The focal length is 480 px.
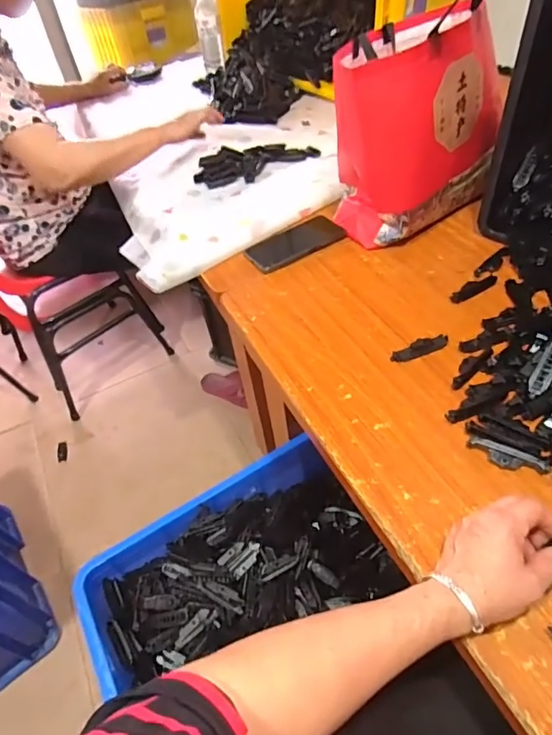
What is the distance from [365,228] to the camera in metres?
0.78

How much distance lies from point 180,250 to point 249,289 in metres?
0.14

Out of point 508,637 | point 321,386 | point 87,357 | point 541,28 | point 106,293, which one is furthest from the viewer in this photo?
point 87,357

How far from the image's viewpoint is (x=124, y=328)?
5.210 ft

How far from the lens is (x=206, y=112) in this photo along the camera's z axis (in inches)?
39.26

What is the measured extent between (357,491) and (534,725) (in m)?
0.23

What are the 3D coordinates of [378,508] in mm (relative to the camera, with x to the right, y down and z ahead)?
(106, 147, 496)

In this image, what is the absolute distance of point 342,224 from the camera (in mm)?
809

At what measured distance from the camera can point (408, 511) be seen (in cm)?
49.2

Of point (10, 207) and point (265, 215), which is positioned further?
point (10, 207)

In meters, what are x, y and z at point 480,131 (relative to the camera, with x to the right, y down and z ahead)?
(0.323, -0.373, 0.751)

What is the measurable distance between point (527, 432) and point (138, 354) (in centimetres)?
119.9

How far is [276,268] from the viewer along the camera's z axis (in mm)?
774

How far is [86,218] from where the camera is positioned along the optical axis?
1.12 m

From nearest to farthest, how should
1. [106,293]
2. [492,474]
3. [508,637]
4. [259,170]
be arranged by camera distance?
[508,637], [492,474], [259,170], [106,293]

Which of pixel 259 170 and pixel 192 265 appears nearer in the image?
pixel 192 265

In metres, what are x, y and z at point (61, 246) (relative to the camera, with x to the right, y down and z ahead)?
(-0.495, -0.278, 1.098)

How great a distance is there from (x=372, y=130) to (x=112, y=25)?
76.23 inches

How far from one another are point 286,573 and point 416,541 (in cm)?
35.9

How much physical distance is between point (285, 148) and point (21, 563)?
108.5 cm

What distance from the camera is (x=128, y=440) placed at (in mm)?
1283

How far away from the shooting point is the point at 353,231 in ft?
2.60

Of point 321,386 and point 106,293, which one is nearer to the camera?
point 321,386
